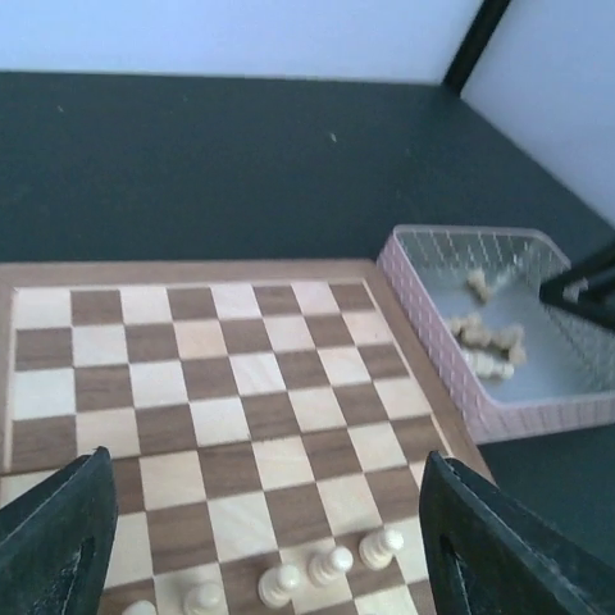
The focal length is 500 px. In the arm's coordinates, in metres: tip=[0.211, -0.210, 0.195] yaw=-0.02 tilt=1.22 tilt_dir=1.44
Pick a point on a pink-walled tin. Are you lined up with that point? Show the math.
Pink-walled tin: pixel (547, 413)
Where the gripper would land if lowered straight down: below the picture
Gap right in the picture ≈ 0.233 m
Gap up in the picture ≈ 0.143 m
Picture right, in the arm's axes = (cos(yaw), sin(yaw)) = (cos(-0.02), sin(-0.02)) = (1.000, -0.020)
Picture up, in the arm's axes = (-sin(yaw), cos(yaw)) = (0.020, 1.000)
Move = gap right · picture right + gap up · picture up = 0.233 · (1.000, -0.020) + 0.143 · (0.020, 1.000) = (0.236, 0.138) m
Goal = tip + move = (0.211, -0.210) + (0.236, 0.138) = (0.447, -0.072) m
Distance to move = √(0.236² + 0.138²) = 0.273 m
Lined up (within 0.02 m)? 0.273 ≥ 0.02, so no
